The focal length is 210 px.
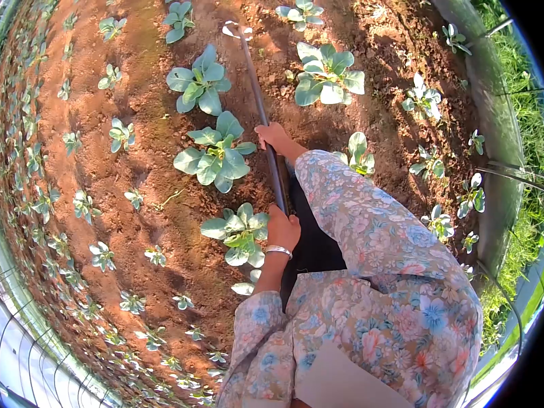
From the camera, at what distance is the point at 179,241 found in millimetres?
1259

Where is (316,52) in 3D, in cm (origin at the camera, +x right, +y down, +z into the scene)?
(24.7, -73.3, 81.4)

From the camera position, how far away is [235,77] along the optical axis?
3.241 ft

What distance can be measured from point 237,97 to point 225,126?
0.712 feet

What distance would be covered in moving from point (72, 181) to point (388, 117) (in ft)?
8.116

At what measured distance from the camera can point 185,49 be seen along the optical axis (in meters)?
0.921

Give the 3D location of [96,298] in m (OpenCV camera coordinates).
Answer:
(-1.788, 1.043, 1.437)

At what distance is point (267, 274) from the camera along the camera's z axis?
40.3cm

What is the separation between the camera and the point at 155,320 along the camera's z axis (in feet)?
4.613

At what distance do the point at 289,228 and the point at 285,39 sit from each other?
1.067m

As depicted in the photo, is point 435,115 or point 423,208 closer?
point 435,115

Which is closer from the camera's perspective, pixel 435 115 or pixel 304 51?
pixel 304 51

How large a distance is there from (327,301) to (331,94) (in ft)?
2.880

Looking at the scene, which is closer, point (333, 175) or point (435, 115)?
point (333, 175)

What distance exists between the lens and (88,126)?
1040 mm

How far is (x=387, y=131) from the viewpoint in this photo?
43.34 inches

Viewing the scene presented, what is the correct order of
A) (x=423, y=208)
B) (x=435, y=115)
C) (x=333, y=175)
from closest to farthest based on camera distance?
(x=333, y=175) → (x=435, y=115) → (x=423, y=208)

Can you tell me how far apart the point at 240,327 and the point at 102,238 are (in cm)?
157.3

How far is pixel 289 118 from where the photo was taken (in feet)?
3.590

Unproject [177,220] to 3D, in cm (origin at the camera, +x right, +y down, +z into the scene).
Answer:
(-60.7, 11.2, 124.7)

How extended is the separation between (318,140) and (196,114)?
710 mm

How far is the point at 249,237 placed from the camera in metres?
1.101

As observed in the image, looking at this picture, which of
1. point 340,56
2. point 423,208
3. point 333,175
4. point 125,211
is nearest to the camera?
point 333,175
